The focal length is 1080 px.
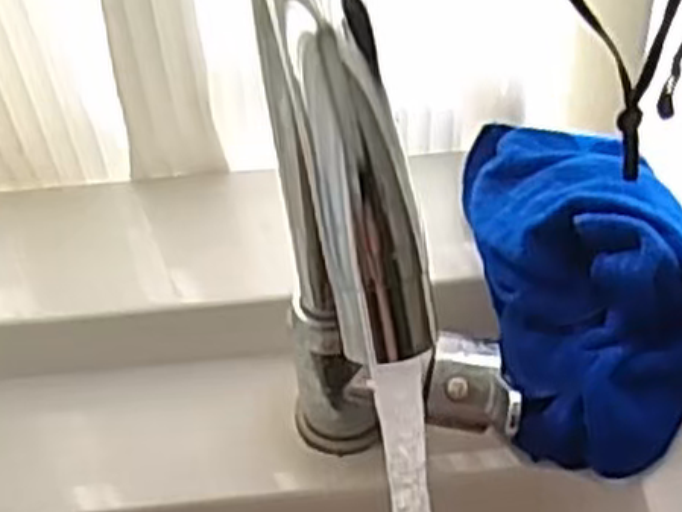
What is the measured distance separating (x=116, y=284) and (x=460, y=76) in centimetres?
24.4

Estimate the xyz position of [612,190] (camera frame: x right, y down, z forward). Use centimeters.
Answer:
(12.2, -2.9, 47.9)

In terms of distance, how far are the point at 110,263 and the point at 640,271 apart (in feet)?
1.10

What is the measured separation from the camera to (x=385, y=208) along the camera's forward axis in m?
0.24

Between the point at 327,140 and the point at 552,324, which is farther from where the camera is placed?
the point at 552,324

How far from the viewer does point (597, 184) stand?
48.7 centimetres

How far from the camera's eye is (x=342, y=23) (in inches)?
9.74

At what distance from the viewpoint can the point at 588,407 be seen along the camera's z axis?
1.489 ft

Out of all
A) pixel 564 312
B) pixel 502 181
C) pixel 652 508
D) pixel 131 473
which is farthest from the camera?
pixel 131 473

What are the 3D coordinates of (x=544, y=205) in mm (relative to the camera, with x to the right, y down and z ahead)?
(95, -23, 497)

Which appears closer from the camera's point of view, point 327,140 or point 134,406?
point 327,140

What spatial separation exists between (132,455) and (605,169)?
0.42m

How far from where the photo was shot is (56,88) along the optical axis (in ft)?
1.82

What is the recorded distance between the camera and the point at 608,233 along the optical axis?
1.536 ft

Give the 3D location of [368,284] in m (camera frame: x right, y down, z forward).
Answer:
(0.006, 0.007, 0.244)

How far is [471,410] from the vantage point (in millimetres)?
474

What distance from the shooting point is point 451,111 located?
0.58 metres

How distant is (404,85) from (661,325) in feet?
0.65

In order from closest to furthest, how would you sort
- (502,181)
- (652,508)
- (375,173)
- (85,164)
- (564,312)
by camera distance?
(375,173), (652,508), (564,312), (502,181), (85,164)

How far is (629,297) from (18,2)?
0.31 metres

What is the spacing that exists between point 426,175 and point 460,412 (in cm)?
16.5

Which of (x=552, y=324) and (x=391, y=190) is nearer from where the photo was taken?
(x=391, y=190)

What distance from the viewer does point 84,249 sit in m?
0.65
